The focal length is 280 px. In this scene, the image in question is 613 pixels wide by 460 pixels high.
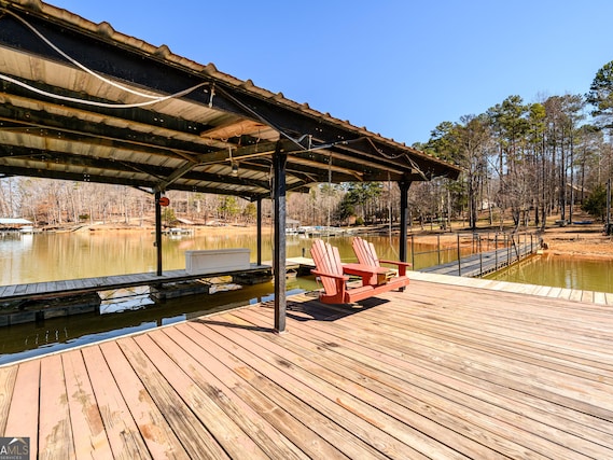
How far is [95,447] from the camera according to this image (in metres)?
1.53

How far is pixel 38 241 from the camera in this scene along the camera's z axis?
79.0ft

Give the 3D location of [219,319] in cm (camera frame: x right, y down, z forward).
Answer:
(-115, 117, 373)

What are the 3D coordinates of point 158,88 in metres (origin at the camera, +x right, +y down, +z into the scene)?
(-1.07, -1.02, 2.06)

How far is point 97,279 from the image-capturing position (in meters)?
7.13

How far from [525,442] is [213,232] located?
135ft

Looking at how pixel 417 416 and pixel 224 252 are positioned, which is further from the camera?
pixel 224 252

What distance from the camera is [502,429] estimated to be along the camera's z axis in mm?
1665

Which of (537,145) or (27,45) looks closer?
(27,45)

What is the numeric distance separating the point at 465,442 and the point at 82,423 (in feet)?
7.36

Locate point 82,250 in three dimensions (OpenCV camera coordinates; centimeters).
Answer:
(-1425, 130, 1801)

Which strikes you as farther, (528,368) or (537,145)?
(537,145)

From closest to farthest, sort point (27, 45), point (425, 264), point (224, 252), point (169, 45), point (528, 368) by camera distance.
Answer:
point (27, 45), point (169, 45), point (528, 368), point (224, 252), point (425, 264)

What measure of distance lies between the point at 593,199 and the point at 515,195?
743cm

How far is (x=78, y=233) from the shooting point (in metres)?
34.8

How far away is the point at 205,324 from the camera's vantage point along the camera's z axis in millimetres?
3534

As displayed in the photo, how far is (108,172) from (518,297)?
26.8 ft

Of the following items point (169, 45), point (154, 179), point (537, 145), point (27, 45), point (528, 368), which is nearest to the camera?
point (27, 45)

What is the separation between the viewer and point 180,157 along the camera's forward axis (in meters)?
4.79

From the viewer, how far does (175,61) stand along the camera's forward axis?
6.63ft

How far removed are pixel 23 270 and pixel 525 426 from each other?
47.8 ft

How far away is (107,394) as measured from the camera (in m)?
2.03

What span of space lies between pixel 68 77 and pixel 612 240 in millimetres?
23248
